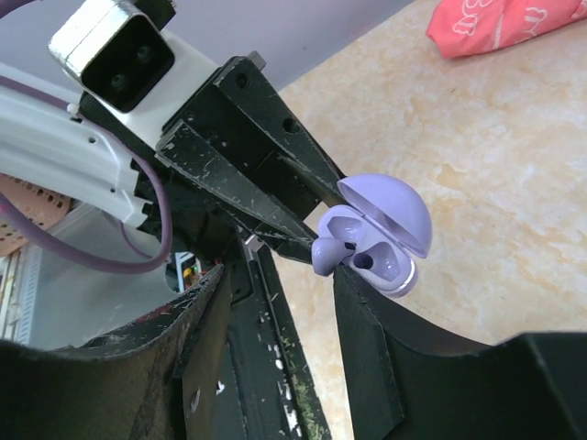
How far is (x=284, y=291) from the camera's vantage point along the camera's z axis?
18.03 inches

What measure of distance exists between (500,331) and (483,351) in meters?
0.35

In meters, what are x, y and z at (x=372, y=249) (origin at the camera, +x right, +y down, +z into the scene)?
(0.033, 0.011, 0.148)

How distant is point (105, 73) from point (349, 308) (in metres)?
0.15

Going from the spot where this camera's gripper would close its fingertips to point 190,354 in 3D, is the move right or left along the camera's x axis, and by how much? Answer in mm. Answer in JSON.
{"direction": "left", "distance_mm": 21}

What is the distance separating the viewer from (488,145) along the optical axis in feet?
1.37

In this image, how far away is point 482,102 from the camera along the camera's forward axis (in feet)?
1.46

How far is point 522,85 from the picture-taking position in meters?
0.43

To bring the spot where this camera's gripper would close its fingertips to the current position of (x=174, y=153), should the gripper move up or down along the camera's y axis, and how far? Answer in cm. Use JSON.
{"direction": "up", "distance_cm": 5.5}

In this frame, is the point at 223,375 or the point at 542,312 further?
the point at 223,375

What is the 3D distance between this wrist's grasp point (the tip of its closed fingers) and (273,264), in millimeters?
339

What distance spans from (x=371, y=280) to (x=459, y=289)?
264 mm

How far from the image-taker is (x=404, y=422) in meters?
0.07

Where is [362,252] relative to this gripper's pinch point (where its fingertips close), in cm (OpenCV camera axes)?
(3.2, -0.8, -0.1)

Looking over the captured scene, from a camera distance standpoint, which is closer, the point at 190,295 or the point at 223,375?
the point at 190,295

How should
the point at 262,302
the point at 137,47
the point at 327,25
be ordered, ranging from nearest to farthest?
1. the point at 137,47
2. the point at 262,302
3. the point at 327,25

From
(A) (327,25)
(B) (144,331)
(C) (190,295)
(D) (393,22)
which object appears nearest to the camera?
(B) (144,331)

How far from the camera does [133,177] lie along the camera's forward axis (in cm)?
32.3

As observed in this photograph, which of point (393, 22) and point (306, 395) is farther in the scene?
point (393, 22)

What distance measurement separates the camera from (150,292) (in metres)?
0.56

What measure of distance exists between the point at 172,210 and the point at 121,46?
24.9 cm

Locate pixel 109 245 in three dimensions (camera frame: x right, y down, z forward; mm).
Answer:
(-341, 41, 663)

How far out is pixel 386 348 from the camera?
0.07m

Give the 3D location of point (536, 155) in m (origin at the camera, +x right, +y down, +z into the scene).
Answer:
(0.264, -0.074, 0.387)

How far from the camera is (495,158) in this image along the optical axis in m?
0.41

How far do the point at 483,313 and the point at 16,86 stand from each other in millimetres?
452

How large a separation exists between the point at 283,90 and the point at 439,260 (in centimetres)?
41.1
